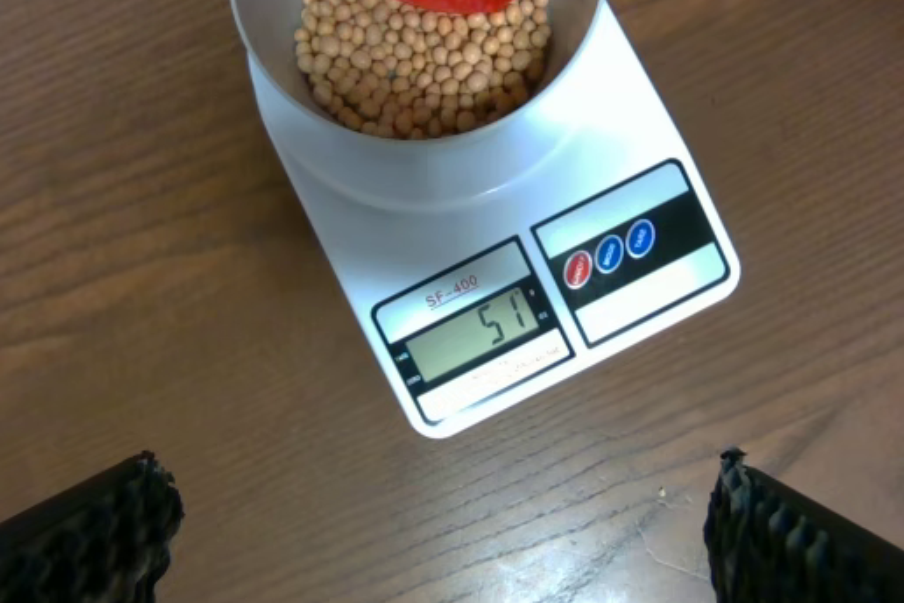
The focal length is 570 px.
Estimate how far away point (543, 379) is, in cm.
23.2
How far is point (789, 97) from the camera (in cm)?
25.4
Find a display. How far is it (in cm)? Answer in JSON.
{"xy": [498, 321], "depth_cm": 23.3}
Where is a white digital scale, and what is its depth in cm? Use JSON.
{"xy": [514, 272], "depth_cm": 23.2}
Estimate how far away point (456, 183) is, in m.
0.22
